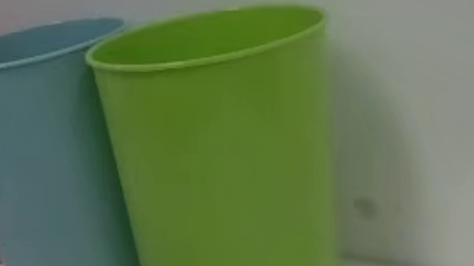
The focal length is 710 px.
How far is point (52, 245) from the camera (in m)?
0.58
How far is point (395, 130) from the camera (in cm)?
54.1
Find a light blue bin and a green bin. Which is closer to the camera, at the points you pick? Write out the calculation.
Light blue bin: pixel (31, 126), depth ~ 53.0 cm
Green bin: pixel (223, 153), depth ~ 43.6 cm
Compare the depths: 43.6 < 53.0
Closer to the camera: green bin
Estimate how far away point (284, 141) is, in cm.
44.2
